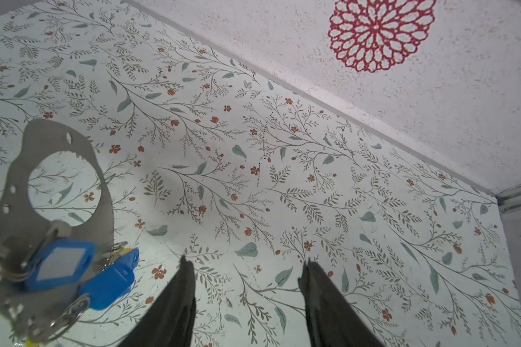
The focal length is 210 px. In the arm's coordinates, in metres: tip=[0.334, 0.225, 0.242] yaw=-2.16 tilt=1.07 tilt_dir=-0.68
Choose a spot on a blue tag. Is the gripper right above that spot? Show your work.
Blue tag: at (57, 269)
Spot straight below the gripper: (222, 297)
Offset right in the image ~ -0.130 m
Offset up in the image ~ 0.011 m
Image right, in the arm's axes = (cos(yaw), sin(yaw)) = (cos(-2.16), sin(-2.16)) = (-0.556, -0.831)
Image up, in the arm's axes = (-sin(yaw), cos(yaw)) = (0.831, -0.556)
Move = offset right * image right + offset up * image up = -0.130 * (-0.556, -0.831) + 0.011 * (0.831, -0.556) = (0.081, 0.102) m
New position = tip + move = (0.334, 0.225) + (0.081, 0.102) = (0.415, 0.327) m
Length of the move = sqrt(0.081**2 + 0.102**2) = 0.130 m
Lined up (within 0.02 m)? 0.130 >= 0.02, so no
